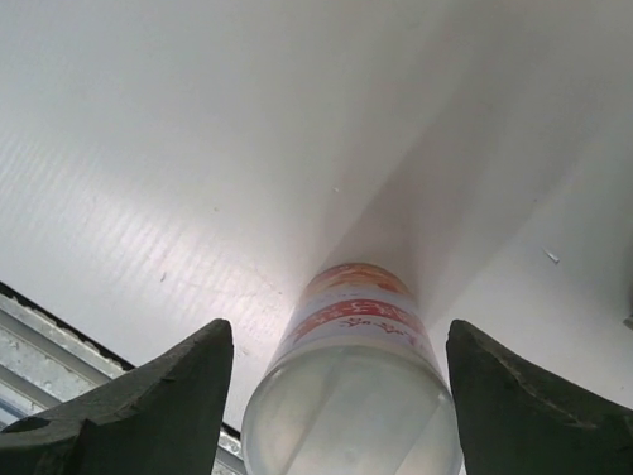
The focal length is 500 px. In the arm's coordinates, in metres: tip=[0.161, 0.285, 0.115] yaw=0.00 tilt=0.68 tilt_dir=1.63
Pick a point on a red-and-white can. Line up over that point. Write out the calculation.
Red-and-white can: at (351, 440)
Going straight down, the gripper lands at: (339, 329)
Error right in the image: about 0.004 m
Error up in the image: about -0.029 m
Image right, in the arm's axes = (cos(yaw), sin(yaw)) = (cos(0.00), sin(0.00)) = (1.000, 0.000)
Image up, in the arm's axes = (-sin(yaw), cos(yaw)) = (0.000, 1.000)
Move = error right * image right + error up * image up = 0.004 * (1.000, 0.000) + (-0.029) * (0.000, 1.000) = (0.004, -0.029) m
Goal = tip + move = (0.161, 0.285) + (0.004, -0.029) = (0.165, 0.256) m
Distance to move = sqrt(0.004^2 + (-0.029)^2) = 0.029 m
Lined up already (within 0.02 m)? 0.029 >= 0.02, so no
